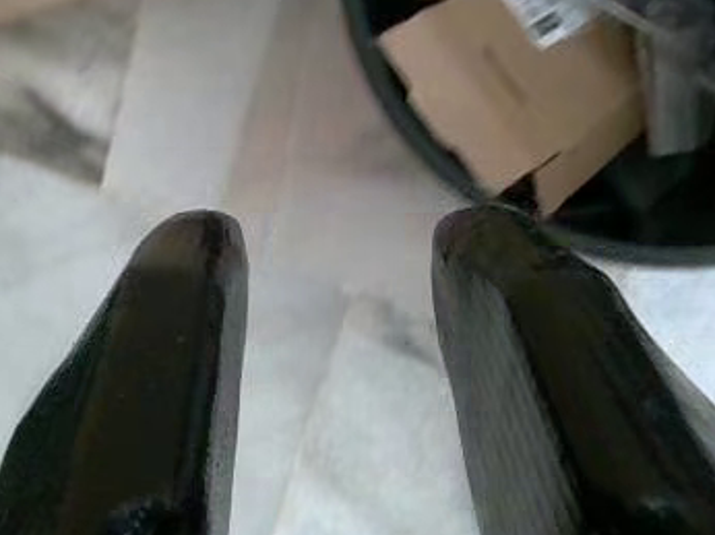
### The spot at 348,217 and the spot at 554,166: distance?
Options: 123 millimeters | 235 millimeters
235 millimeters

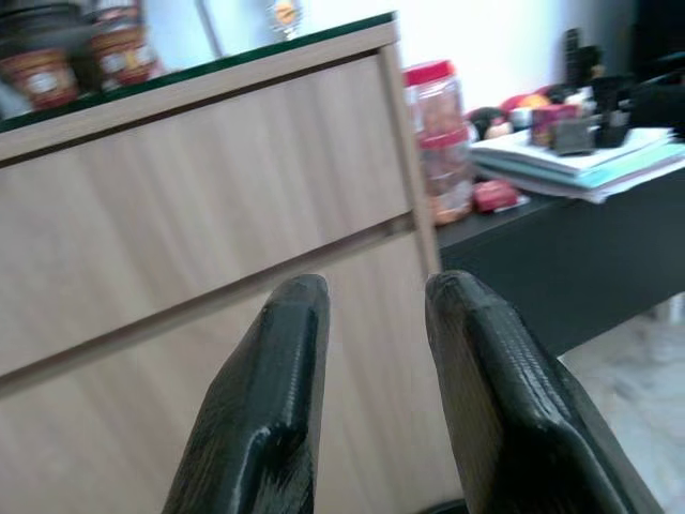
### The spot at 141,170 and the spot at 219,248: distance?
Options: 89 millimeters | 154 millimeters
89 millimeters

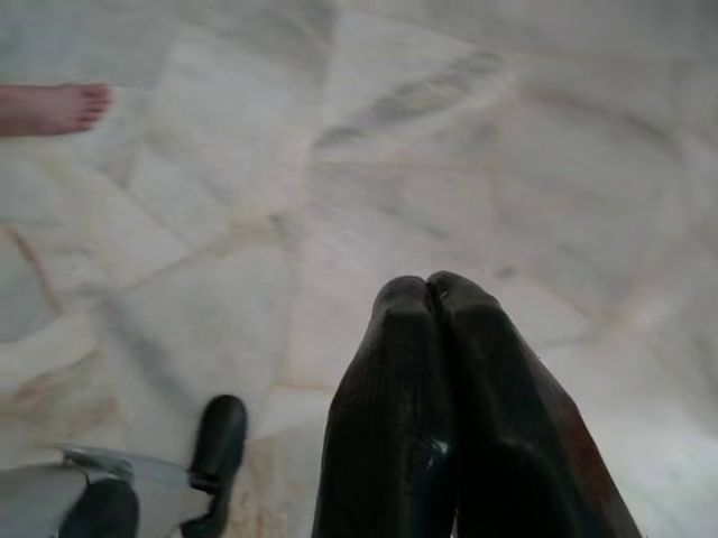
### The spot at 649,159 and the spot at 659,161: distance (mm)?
18 millimeters

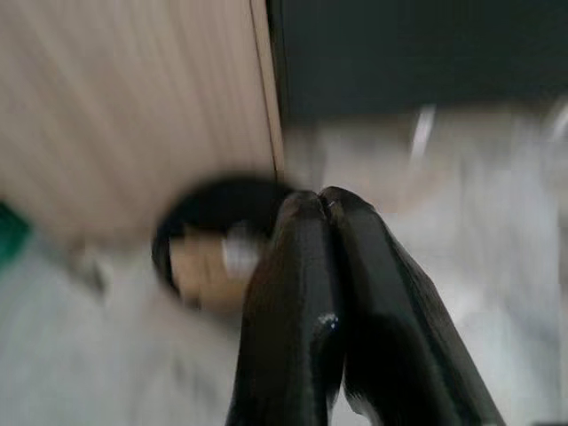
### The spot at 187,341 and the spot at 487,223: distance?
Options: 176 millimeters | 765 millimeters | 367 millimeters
765 millimeters

